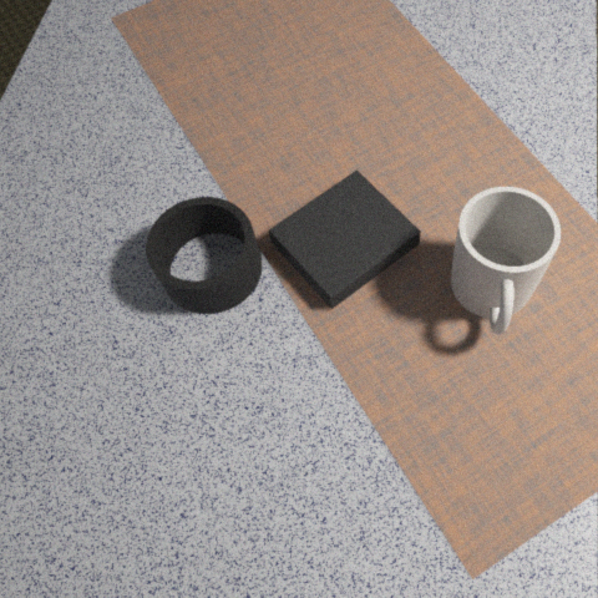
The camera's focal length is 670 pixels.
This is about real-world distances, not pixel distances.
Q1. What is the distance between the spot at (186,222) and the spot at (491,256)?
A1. About 10.8 inches.

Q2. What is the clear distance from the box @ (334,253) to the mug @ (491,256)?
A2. About 1.5 inches.

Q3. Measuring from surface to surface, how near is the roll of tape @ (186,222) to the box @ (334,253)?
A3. About 0.5 inches.

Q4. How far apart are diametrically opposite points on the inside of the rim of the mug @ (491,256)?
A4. About 2.7 inches.

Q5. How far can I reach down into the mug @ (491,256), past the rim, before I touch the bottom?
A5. About 3.2 inches.

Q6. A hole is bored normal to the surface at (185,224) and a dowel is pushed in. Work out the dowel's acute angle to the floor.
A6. About 0 degrees.

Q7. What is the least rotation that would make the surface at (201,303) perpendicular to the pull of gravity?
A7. About 90 degrees.

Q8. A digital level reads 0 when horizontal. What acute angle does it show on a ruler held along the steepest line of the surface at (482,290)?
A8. About 88 degrees.

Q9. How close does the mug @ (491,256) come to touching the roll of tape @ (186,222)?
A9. About 6.6 inches.

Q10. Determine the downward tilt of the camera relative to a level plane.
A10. About 63 degrees.

